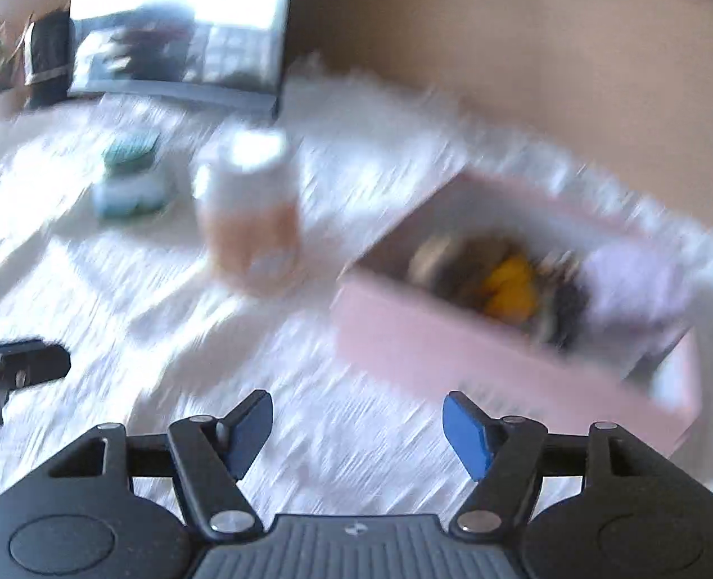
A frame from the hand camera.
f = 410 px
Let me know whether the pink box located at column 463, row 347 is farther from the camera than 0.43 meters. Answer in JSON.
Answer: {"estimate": false}
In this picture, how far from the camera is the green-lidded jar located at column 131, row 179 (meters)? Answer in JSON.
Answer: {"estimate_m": 0.349}
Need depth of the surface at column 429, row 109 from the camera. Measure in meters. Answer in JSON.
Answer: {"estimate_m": 0.394}
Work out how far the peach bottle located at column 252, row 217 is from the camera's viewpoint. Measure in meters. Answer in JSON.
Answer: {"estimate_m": 0.258}
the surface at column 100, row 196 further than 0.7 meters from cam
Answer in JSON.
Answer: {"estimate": false}
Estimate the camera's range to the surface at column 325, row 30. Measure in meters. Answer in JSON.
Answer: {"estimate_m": 0.466}
